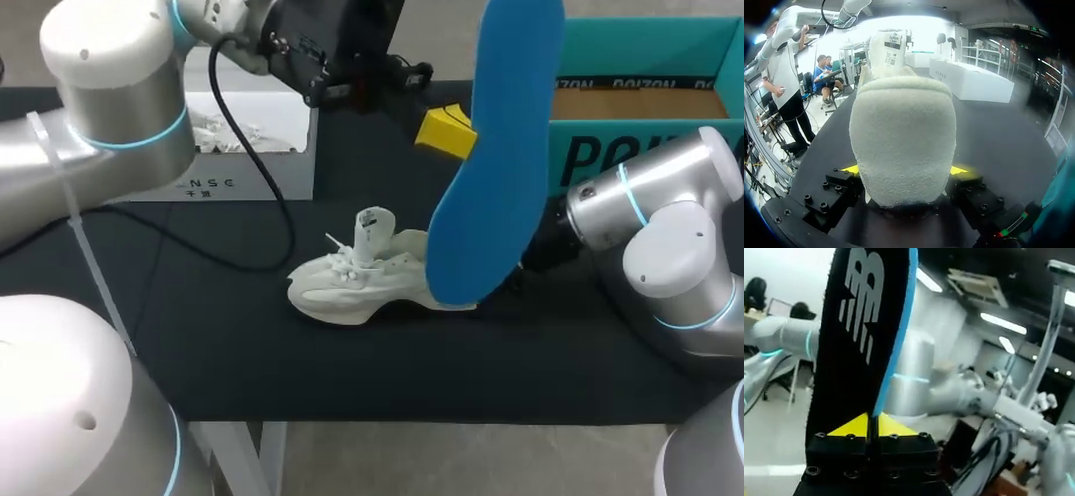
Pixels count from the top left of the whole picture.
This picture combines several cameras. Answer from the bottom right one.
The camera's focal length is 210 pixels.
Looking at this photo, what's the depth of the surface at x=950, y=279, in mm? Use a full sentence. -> The depth of the surface at x=950, y=279 is 3658 millimetres.
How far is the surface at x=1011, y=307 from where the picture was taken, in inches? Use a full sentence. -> The camera is separated from the surface at x=1011, y=307 by 148.5 inches.
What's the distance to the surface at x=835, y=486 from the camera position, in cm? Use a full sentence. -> Looking through the camera, the surface at x=835, y=486 is about 7.2 centimetres away.
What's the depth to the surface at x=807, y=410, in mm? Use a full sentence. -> The z-distance from the camera to the surface at x=807, y=410 is 2208 millimetres.
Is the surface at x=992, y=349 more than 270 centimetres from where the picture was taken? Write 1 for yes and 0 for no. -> 1
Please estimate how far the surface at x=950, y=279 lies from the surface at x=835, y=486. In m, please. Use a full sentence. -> Between the surface at x=950, y=279 and the surface at x=835, y=486, the distance is 4.091 metres.
